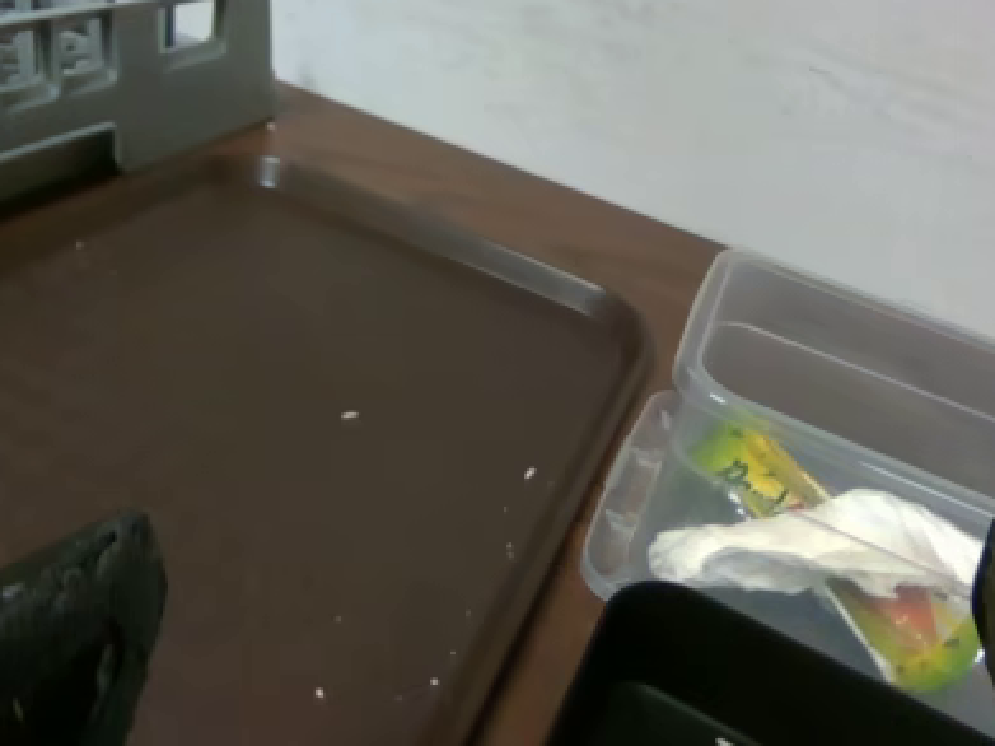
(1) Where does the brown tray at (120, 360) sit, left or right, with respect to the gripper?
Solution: My answer: left.
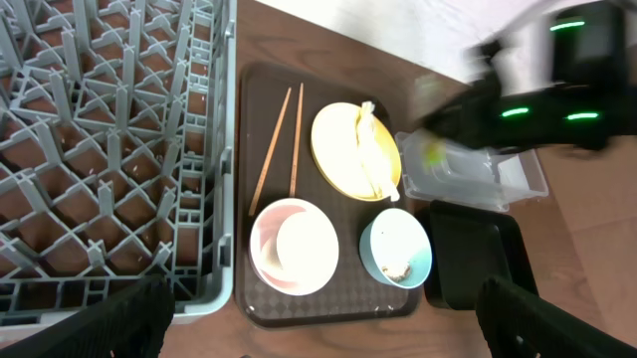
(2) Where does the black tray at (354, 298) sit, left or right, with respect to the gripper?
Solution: My answer: right.
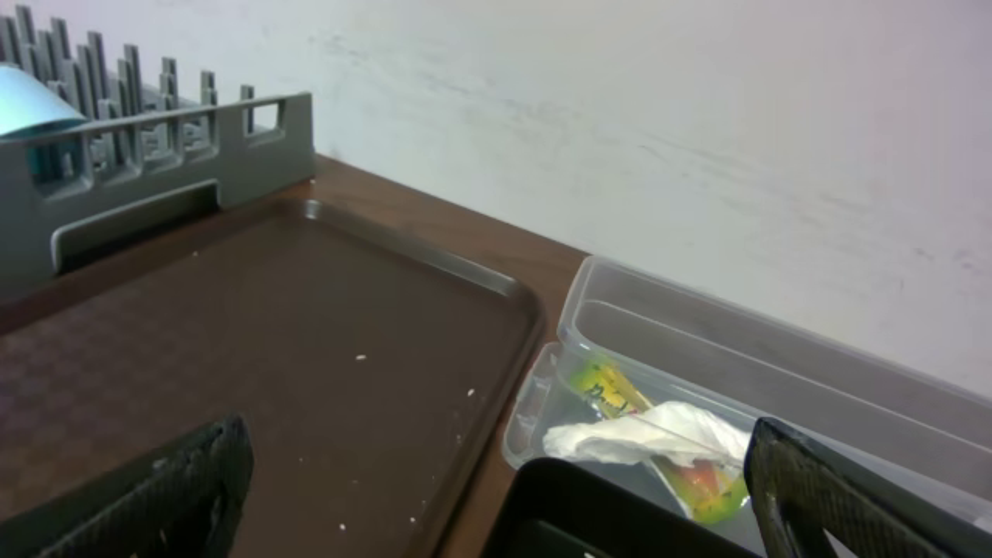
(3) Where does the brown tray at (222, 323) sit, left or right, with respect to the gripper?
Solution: My answer: left.
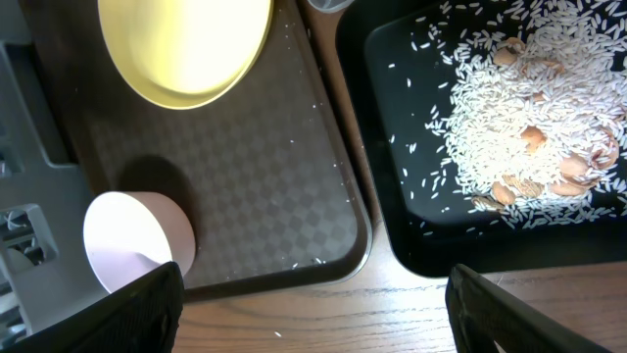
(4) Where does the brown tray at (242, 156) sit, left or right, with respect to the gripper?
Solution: My answer: left.
